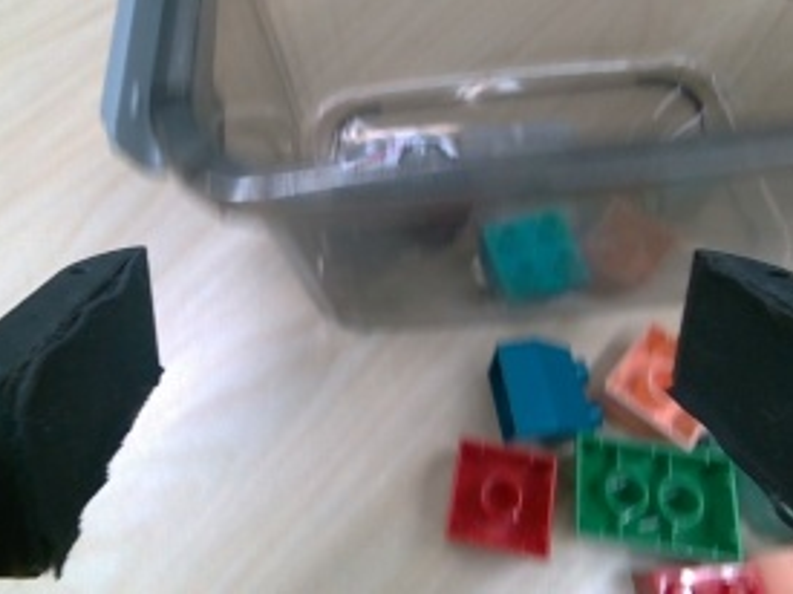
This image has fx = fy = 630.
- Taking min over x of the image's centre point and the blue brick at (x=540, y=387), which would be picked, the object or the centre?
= the centre
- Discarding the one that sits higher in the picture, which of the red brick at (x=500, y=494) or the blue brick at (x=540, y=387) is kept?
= the red brick
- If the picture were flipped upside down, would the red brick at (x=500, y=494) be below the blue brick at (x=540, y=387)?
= no
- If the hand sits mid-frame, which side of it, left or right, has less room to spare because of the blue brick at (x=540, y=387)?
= right
